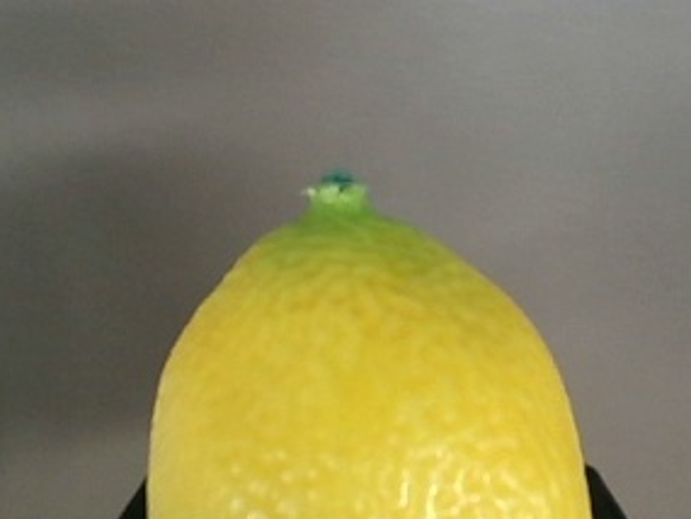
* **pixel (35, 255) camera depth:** 29 centimetres
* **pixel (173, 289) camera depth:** 29 centimetres
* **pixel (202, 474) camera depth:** 12 centimetres
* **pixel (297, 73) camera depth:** 27 centimetres
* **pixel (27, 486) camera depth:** 32 centimetres
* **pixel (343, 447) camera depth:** 11 centimetres
